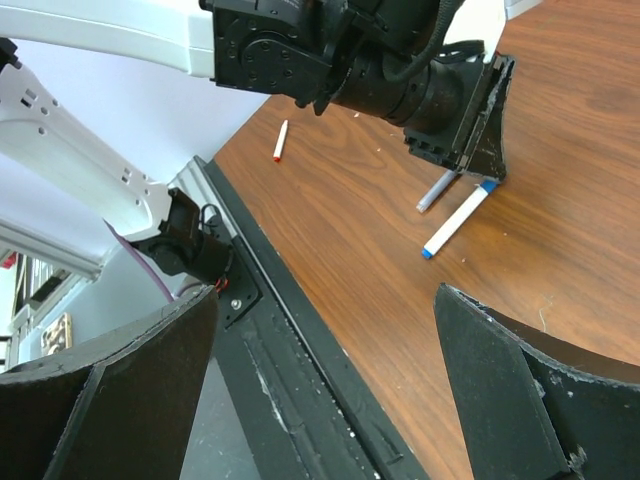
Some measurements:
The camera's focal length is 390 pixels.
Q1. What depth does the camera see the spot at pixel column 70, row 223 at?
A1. 72.4 centimeters

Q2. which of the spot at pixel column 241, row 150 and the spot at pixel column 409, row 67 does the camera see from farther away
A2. the spot at pixel column 241, row 150

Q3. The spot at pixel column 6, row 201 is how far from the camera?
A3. 65.0 centimeters

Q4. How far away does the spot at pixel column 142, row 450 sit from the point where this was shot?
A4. 9.0 centimeters

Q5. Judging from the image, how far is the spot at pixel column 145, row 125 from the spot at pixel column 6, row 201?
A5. 25.9 centimeters

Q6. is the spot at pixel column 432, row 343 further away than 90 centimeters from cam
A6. no

